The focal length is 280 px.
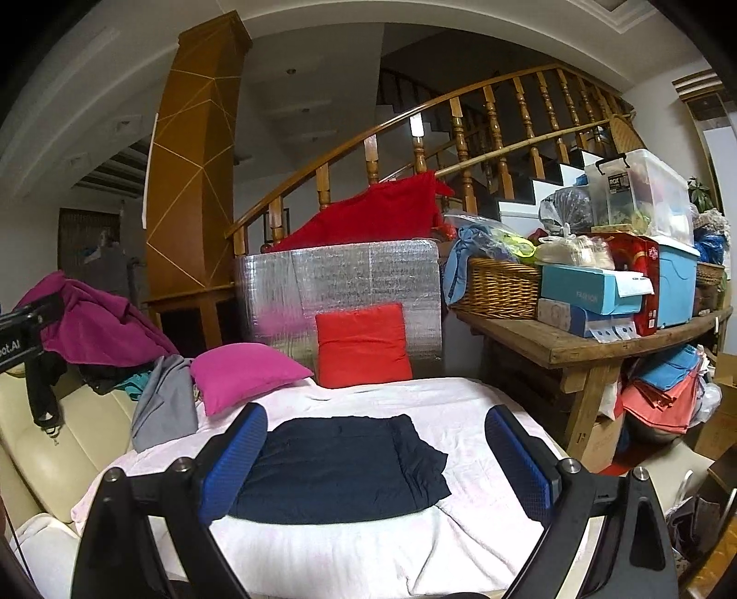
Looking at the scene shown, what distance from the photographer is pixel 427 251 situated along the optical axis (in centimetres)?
130.7

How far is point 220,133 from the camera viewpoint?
3.740ft

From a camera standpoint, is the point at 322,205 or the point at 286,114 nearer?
the point at 322,205

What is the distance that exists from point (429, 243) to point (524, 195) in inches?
30.15

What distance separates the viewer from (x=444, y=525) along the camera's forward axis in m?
0.425

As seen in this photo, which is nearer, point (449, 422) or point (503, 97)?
point (449, 422)

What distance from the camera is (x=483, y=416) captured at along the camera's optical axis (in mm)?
794

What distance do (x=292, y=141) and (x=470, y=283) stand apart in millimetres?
3974

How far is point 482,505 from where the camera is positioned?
0.458m

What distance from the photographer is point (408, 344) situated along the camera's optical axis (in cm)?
141.9

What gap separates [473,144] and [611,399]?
314.4cm

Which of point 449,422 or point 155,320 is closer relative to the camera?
point 449,422

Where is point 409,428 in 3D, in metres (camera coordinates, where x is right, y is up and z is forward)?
(0.093, -0.263, 0.680)

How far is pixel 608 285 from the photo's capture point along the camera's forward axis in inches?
22.01

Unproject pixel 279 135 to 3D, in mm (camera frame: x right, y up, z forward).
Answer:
(-1321, 2692, 3249)

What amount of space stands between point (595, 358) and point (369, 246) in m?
1.061

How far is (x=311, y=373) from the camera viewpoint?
1001 mm

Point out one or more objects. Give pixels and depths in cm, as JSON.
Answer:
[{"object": "wooden bench", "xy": [592, 345], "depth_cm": 58.3}]
